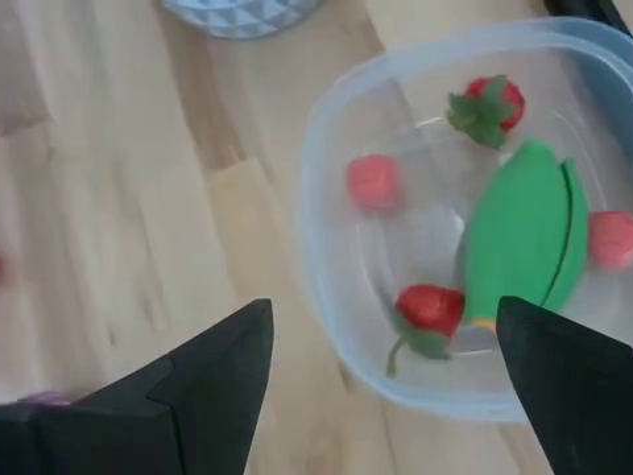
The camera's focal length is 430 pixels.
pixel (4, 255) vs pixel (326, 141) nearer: Pixel (326, 141).
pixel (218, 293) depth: 10.0 in.
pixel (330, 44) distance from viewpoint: 10.5 in.
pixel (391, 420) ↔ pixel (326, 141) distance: 5.7 in.
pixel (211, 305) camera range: 9.9 in.
